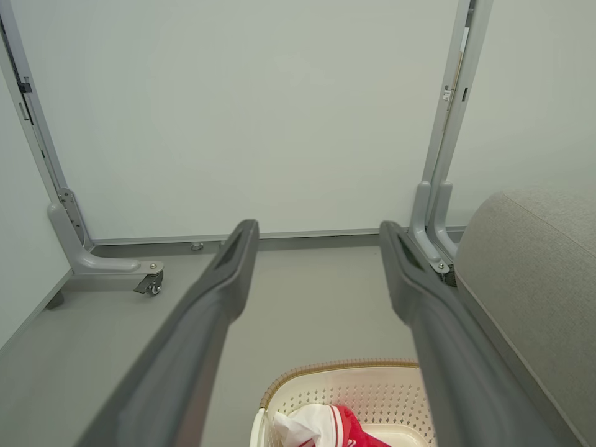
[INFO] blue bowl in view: No
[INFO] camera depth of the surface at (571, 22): 672 mm
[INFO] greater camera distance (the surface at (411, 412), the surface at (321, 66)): The surface at (321, 66)
